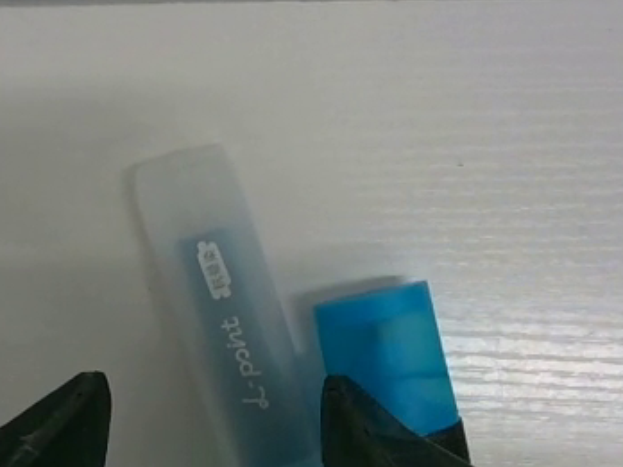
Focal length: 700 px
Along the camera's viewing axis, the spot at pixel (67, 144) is 0.17 m out.
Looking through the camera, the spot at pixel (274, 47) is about 0.17 m away.
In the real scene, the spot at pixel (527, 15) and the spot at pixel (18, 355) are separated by 0.15 m, point to point.
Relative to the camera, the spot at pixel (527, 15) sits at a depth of 0.18 m.
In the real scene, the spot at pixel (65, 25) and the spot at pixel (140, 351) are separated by 0.08 m, point to point.
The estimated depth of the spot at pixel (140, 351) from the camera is 0.16 m.
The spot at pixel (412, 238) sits 0.17 m from the camera.
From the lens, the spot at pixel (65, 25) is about 0.17 m away.
